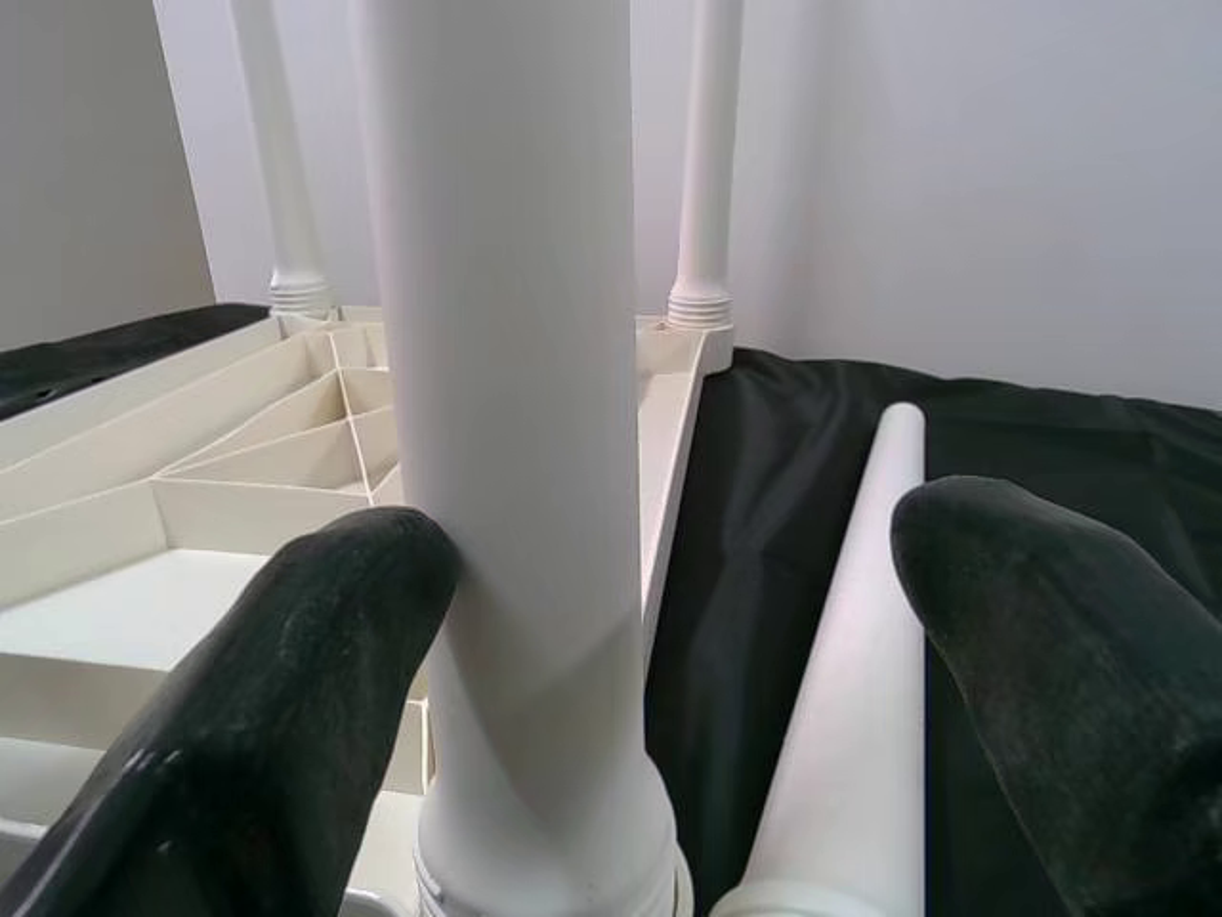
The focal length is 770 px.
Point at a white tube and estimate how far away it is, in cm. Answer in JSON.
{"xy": [499, 119], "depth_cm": 8.3}
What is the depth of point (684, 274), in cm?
56.0
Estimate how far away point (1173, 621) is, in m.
0.061
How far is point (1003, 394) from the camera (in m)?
0.526
